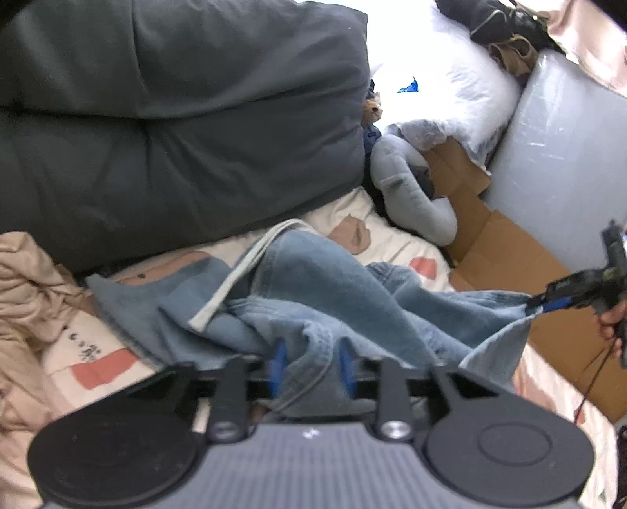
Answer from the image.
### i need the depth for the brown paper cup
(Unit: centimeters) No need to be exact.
I don't see any brown paper cup in this image.

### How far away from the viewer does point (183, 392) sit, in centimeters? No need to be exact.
It's 7 cm away.

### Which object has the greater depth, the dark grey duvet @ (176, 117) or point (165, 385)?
I think the dark grey duvet @ (176, 117).

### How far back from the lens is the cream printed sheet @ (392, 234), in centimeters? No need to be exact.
Depth: 51 cm.

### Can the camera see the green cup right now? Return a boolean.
False

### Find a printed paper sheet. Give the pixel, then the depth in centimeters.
I don't see the printed paper sheet anywhere in the frame.

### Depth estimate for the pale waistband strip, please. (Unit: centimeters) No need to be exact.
It's roughly 25 cm from the lens.

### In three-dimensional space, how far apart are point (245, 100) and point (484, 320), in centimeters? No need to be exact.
43 cm

